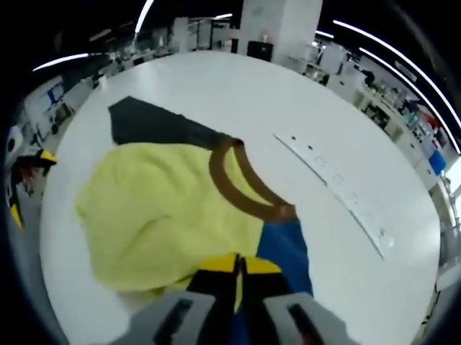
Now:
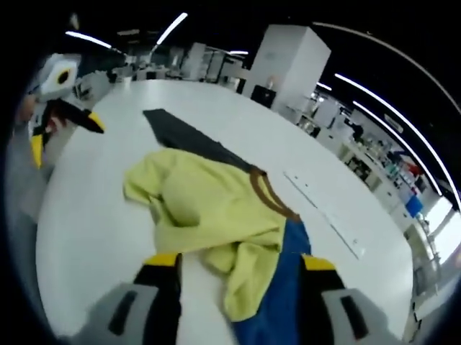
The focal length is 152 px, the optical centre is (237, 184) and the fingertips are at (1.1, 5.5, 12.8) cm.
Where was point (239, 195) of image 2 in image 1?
[189, 192]
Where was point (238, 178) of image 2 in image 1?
[192, 164]
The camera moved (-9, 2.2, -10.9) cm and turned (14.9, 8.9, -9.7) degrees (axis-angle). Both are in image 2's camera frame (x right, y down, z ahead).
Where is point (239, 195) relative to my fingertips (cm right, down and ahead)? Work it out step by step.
Match in image 1: (189, 192)
Lens distortion: small
Corrected for the turn = (189, 192) rotated by (-14.9, -8.9, 9.7) degrees = (154, 223)
Disparity in x = 154 - 239 = -85 px
Pixels from centre = 154 - 237 = -83 px
Depth = (focal length * move right - pixels from centre * move ahead) / disparity = (152 * (-9) - (-83) * (-10.9)) / (-85) = (-1368 - 904.7) / (-85) = -2272.7 / (-85) = 26.7 cm
Right of the camera = (x - centre x) * depth / focal length = (239 - 237) * 26.7 / 152 = 0.4 cm
Down from the camera = (y - centre y) * depth / focal length = (195 - 184) * 26.7 / 152 = 1.9 cm
Offset = (right, down, depth) - fingertips = (0.4, 1.9, 26.7) - (1.1, 5.5, 12.8) = (-0.7, -3.6, 13.9) cm
Is that point where the fingertips would close? no
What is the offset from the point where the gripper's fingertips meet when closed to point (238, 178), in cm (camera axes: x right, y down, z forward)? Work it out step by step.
Match in image 1: (192, 164)
Lens distortion: small
Corrected for the turn = (192, 164) rotated by (-14.9, -8.9, 9.7) degrees = (166, 194)
Disparity in x = 166 - 238 = -72 px
Pixels from centre = 166 - 237 = -71 px
Depth = (focal length * move right - pixels from centre * move ahead) / disparity = (152 * (-9) - (-71) * (-10.9)) / (-72) = (-1368 - 773.9) / (-72) = -2141.9 / (-72) = 29.7 cm
Right of the camera = (x - centre x) * depth / focal length = (238 - 237) * 29.7 / 152 = 0.2 cm
Down from the camera = (y - centre y) * depth / focal length = (178 - 184) * 29.7 / 152 = -1.2 cm
Offset = (right, down, depth) - fingertips = (0.2, -1.2, 29.7) - (1.1, 5.5, 12.8) = (-0.9, -6.7, 16.9) cm
Is that point where the fingertips would close? no
